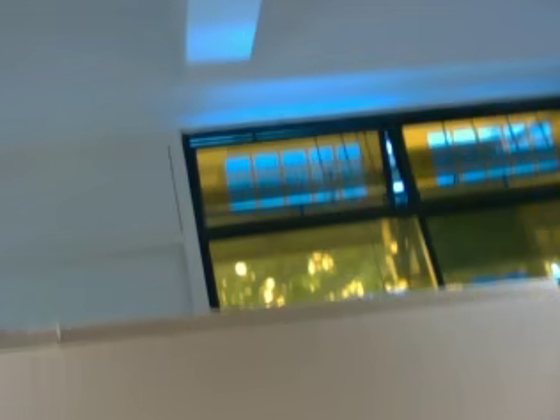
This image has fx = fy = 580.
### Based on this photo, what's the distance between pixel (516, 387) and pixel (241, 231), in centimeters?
Taking depth into account, pixel (516, 387) and pixel (241, 231) are 183.9 cm apart.

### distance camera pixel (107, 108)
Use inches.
In camera coordinates, pixel (107, 108) has a depth of 104.8 in.

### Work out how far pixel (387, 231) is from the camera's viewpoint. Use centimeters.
Pixel (387, 231) appears at a camera distance of 292.3 cm.

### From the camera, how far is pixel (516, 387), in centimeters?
From the viewpoint of this photo, pixel (516, 387) is 102.4 cm away.

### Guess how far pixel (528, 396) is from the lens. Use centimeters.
Pixel (528, 396) has a depth from the camera of 102.2 cm.

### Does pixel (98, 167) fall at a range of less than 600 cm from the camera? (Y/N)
Y

